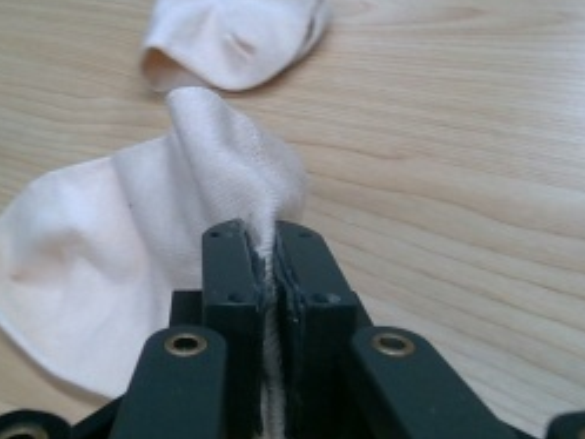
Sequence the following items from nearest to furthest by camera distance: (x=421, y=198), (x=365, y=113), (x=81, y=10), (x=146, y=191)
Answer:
1. (x=146, y=191)
2. (x=421, y=198)
3. (x=365, y=113)
4. (x=81, y=10)

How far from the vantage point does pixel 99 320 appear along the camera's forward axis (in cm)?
16.2

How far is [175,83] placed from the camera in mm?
243

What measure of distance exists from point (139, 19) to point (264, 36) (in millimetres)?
110

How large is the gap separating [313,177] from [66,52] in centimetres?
19.0

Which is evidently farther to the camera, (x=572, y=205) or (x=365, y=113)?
(x=365, y=113)

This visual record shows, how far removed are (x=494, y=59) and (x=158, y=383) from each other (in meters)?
0.204

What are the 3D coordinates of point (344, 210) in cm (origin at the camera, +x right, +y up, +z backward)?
(1.7, 0.3, -18.3)

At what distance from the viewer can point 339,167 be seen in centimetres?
19.6

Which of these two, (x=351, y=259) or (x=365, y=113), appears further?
(x=365, y=113)

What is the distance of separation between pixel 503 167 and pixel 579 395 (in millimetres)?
78

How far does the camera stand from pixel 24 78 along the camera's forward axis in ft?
0.921

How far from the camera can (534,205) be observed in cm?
17.3

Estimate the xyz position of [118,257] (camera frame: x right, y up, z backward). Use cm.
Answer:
(-5.8, -1.3, -16.4)

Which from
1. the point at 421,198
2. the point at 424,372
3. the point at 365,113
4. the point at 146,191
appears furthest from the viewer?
the point at 365,113

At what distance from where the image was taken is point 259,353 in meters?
0.079

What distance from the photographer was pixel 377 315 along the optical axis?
0.512 feet

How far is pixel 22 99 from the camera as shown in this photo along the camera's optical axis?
10.49 inches

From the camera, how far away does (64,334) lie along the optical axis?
0.163 m

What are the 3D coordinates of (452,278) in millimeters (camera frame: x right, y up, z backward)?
(47, -18, -161)

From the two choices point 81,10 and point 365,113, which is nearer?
point 365,113

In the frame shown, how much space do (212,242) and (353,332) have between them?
0.032m

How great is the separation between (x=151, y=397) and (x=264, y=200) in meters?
0.078
